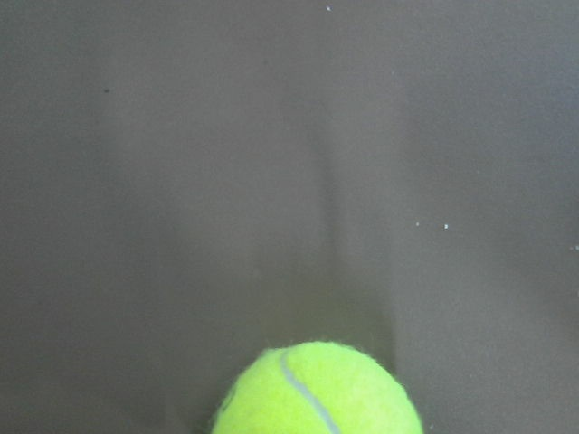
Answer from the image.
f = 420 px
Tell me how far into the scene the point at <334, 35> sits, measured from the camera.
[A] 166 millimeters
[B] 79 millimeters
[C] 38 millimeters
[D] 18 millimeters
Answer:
A
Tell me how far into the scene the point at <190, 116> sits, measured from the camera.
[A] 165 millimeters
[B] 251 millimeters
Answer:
A
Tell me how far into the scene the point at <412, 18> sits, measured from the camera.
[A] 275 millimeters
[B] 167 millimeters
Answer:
B
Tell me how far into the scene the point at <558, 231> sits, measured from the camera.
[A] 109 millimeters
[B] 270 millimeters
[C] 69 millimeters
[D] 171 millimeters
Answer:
D
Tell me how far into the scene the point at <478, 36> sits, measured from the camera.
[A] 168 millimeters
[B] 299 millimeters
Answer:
A
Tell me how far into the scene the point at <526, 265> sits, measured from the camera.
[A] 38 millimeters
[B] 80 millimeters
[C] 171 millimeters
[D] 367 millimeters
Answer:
C
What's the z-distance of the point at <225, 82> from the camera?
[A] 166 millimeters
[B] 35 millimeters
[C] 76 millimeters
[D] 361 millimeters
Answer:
A
